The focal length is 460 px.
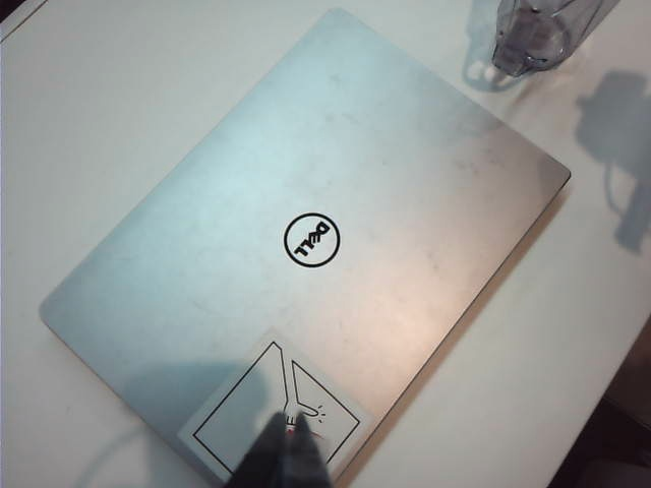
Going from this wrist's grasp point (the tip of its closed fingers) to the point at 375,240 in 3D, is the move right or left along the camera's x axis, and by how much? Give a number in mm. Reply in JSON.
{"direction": "right", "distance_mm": 39}

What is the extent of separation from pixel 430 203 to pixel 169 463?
9.98 inches

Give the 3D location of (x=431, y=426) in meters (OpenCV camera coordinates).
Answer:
(0.067, 0.124, 0.316)

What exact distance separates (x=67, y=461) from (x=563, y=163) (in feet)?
1.372

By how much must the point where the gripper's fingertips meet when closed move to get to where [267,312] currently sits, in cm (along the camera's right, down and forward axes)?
(-3.7, 0.8, 22.1)

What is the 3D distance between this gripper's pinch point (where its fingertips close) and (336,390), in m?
0.217

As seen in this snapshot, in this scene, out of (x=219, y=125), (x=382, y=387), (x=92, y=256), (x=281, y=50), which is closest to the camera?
(x=382, y=387)

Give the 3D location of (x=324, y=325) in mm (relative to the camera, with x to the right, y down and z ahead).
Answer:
(-6, 55, 314)

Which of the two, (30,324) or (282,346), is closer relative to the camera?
(282,346)

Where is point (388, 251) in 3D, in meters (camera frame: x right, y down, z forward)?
(0.038, 0.005, 0.325)

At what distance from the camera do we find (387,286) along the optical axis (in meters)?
0.320

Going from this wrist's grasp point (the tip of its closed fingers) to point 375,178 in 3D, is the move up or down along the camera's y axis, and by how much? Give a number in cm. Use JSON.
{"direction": "up", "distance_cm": 8.7}

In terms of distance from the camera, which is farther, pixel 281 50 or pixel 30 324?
pixel 281 50

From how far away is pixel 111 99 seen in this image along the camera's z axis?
1.242 feet

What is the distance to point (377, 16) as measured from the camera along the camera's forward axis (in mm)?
395

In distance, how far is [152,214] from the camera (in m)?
0.333

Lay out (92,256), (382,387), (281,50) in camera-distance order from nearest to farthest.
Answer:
1. (382,387)
2. (92,256)
3. (281,50)

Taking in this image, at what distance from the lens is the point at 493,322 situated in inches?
13.08

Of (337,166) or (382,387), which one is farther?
(337,166)

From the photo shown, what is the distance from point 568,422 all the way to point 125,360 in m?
0.301

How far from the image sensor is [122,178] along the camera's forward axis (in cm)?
36.2

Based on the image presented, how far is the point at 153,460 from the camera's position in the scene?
12.32 inches

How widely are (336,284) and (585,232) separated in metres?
0.192

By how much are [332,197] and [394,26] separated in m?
0.169

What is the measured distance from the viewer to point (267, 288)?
320 millimetres

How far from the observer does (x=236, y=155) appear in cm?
34.3

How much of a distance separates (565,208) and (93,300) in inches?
13.72
